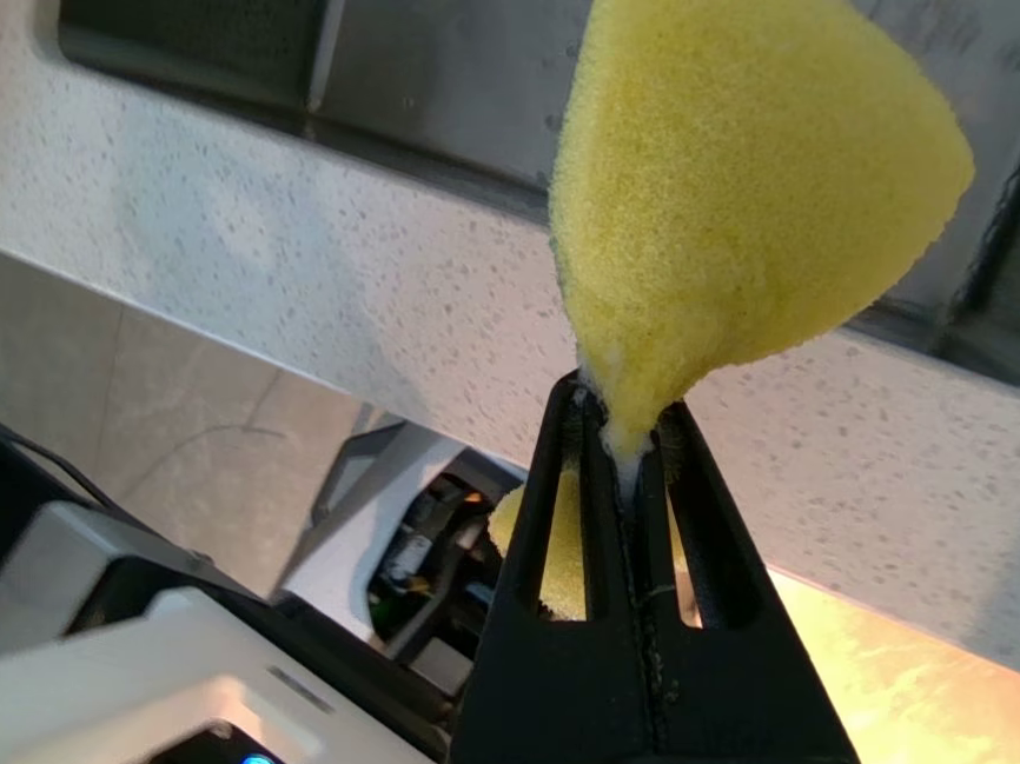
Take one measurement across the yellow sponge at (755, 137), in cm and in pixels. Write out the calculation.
Actual size ≈ 5.1 cm
Edges: (558, 265), (898, 46)
Apparent size = √((898 - 558)² + (265 - 46)²) = 404 px
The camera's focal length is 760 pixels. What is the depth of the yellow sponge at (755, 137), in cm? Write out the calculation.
Distance from the camera = focal length · actual size / apparent size = 760 · 5.1 / 404 = 9.6 cm
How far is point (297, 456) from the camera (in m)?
1.390
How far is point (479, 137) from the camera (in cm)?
54.3
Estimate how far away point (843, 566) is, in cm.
30.9
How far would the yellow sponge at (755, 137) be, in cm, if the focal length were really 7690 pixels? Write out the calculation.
Distance from the camera = focal length · actual size / apparent size = 7690 · 5.1 / 404 = 97.1 cm
